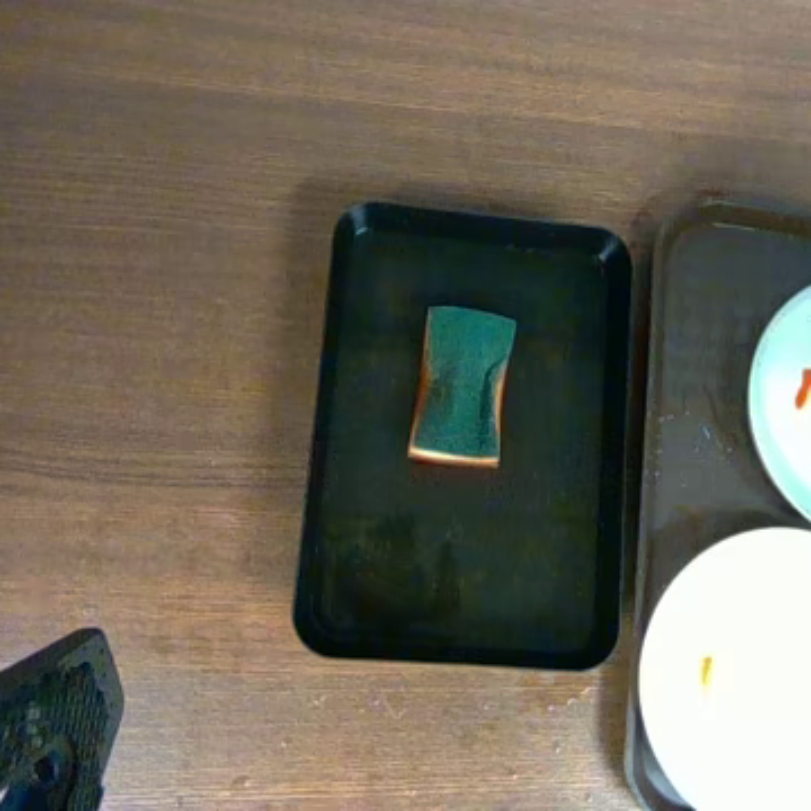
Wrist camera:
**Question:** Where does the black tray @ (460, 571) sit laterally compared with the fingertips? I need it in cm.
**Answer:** 1.6 cm to the left

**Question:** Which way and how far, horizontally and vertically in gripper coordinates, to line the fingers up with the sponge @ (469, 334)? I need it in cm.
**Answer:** 1.1 cm to the left, 9.0 cm down

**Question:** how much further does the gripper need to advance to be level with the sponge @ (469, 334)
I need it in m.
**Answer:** 0.362 m

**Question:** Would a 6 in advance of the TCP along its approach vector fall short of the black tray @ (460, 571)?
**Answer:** Yep

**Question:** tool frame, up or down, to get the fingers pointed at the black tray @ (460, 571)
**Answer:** Down

